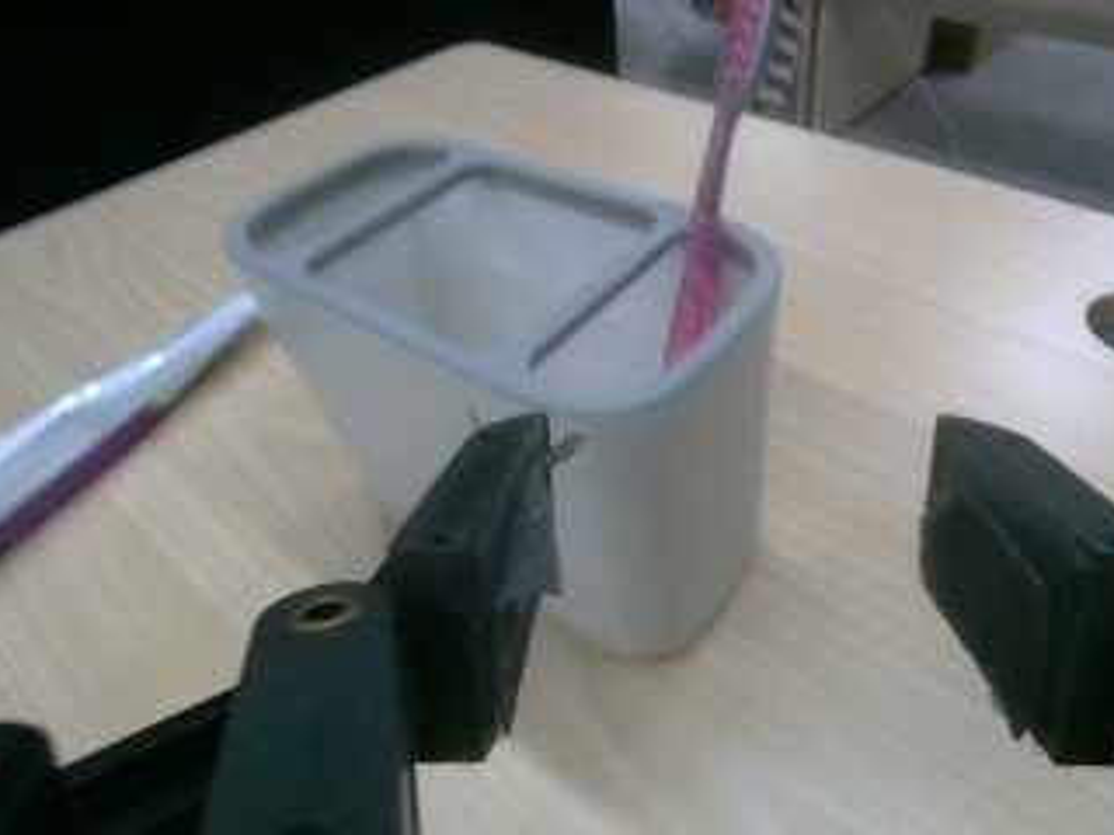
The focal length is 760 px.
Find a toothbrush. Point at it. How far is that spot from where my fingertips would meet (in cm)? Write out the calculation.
Where the fingertips would meet: pixel (730, 461), depth: about 11.2 cm
Toothbrush: pixel (29, 471), depth: about 27.7 cm
Forward = object depth - fingertip depth = 27.7 - 11.2 = 16.5 cm
Right of the fingertips: about -24.6 cm
Down from the fingertips: about 1.4 cm
Total distance = sqrt(forward^2 + right^2 + down^2) = sqrt(16.5^2 + (-24.6)^2 + 1.4^2) = 29.7 cm
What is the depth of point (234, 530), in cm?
27.6
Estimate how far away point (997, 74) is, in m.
1.995
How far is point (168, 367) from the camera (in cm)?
31.5
